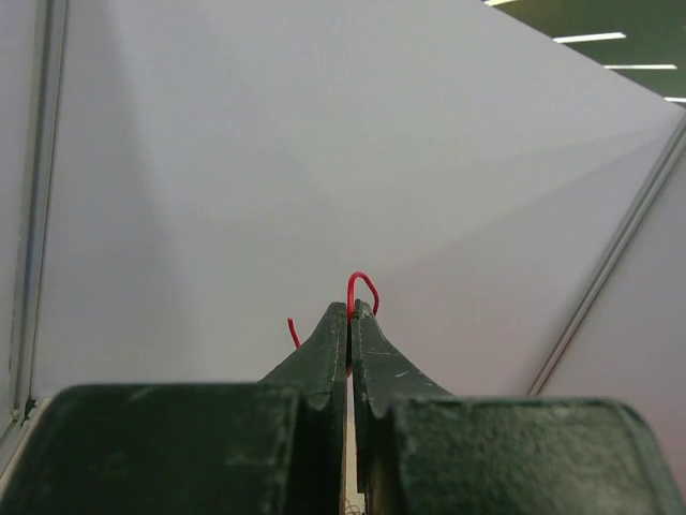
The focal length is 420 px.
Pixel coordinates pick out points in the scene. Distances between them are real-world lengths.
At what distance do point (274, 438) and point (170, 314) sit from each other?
34.02 inches

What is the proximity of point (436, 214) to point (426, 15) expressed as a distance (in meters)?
0.367

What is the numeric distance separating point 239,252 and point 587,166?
77.9 cm

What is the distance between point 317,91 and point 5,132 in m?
0.454

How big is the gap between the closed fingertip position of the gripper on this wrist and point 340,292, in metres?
0.749

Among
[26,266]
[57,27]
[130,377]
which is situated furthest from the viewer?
[130,377]

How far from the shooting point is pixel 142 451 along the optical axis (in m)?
0.031

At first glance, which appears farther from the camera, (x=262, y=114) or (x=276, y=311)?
(x=276, y=311)

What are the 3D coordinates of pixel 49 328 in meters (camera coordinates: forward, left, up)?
(0.769, 0.555, -0.131)

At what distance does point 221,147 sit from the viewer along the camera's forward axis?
2.353 feet

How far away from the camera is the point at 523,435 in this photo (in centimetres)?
3.1

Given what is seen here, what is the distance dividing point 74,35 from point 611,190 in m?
1.092

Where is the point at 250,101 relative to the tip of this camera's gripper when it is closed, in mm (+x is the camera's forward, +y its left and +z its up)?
(549, 166, 282)

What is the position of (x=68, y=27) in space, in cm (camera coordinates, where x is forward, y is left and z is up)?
(59.5, 40.3, 33.1)

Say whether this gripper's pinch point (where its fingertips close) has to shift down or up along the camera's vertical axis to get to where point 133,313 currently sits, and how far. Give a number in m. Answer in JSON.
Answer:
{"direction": "down", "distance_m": 0.087}

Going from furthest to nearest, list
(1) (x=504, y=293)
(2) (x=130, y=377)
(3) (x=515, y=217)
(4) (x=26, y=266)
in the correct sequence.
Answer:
(1) (x=504, y=293) > (3) (x=515, y=217) > (2) (x=130, y=377) > (4) (x=26, y=266)

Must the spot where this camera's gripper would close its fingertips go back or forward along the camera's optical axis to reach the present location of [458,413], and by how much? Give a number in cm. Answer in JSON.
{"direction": "back", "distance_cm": 11.7}

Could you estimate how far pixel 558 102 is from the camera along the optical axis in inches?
33.31

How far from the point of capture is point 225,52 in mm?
660

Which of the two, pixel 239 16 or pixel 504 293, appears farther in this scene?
pixel 504 293

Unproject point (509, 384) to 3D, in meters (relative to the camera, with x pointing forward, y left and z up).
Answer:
(1.155, -0.447, -0.350)

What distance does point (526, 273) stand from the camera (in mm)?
1007

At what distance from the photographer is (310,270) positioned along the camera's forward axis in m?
0.857

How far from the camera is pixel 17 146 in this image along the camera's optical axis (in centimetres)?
59.1

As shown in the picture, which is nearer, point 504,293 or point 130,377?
point 130,377

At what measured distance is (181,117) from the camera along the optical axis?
68.2cm

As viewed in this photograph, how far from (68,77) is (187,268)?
355 mm
